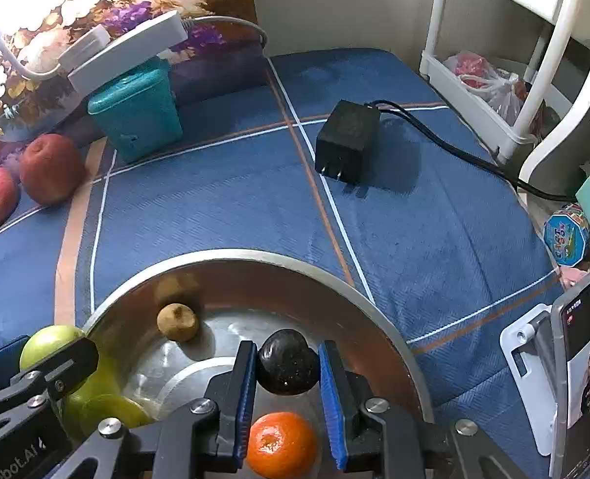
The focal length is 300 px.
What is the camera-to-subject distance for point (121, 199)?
0.250 metres

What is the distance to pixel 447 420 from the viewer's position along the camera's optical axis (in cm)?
15.2

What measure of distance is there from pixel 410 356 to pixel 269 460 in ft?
0.304

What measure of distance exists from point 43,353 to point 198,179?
19.1cm

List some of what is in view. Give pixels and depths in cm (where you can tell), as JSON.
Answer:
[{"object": "steel bowl", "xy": [389, 328], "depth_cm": 15.4}, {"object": "brown round fruit", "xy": [177, 322], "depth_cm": 17.2}, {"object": "green fruit", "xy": [108, 414]}, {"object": "held black plum", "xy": [288, 362], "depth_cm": 10.7}]

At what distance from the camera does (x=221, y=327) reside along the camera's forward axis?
0.190 m

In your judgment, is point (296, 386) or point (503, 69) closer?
point (296, 386)

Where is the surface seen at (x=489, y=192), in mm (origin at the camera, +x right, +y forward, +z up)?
(185, 242, 50)

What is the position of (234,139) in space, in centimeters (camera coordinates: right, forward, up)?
(-5.8, 28.1, 9.9)

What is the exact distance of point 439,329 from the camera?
0.183 meters

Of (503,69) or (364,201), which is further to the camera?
(503,69)

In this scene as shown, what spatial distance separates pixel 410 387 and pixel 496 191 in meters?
0.213

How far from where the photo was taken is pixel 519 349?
168 mm

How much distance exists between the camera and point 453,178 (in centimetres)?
25.0

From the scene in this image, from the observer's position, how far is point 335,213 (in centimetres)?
23.2

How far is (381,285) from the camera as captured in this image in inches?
7.90

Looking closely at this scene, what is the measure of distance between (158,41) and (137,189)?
14.2 centimetres

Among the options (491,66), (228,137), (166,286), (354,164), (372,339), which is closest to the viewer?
(372,339)
